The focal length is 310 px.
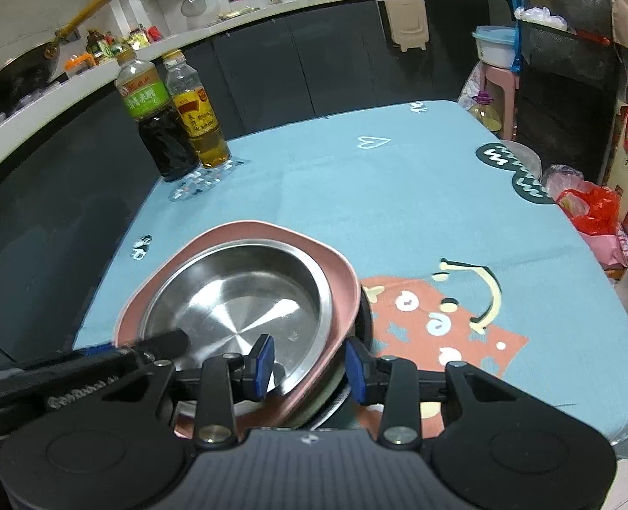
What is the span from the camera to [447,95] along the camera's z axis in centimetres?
142.2

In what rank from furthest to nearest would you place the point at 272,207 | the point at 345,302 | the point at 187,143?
the point at 187,143, the point at 272,207, the point at 345,302

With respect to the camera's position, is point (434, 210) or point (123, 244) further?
point (123, 244)

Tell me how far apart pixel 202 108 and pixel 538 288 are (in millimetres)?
483

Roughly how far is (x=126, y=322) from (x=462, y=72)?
1.75 metres

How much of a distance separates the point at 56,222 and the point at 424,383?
543 mm

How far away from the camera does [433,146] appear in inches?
15.45

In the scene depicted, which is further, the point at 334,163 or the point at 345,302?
the point at 334,163

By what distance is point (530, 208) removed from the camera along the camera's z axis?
0.27m

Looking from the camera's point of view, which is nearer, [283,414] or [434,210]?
[283,414]

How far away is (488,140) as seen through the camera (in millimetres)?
378

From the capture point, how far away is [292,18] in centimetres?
114.7

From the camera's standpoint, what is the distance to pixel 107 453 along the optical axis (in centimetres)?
4.1

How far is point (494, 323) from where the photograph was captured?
0.20 meters

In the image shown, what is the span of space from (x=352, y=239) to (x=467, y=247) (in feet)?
0.35

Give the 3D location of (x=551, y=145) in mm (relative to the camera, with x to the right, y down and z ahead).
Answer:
(753, -354, 751)

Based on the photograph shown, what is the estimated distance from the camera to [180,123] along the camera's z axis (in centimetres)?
46.0

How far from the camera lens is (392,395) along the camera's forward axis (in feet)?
0.24

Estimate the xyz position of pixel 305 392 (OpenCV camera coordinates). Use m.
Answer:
(-0.003, 0.055, 0.119)

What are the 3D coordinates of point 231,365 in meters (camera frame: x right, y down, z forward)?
(-0.027, 0.036, 0.097)

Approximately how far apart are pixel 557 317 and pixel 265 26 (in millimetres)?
1527

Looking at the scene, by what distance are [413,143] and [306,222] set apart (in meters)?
0.20

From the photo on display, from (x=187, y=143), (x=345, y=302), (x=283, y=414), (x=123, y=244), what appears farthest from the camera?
(x=187, y=143)
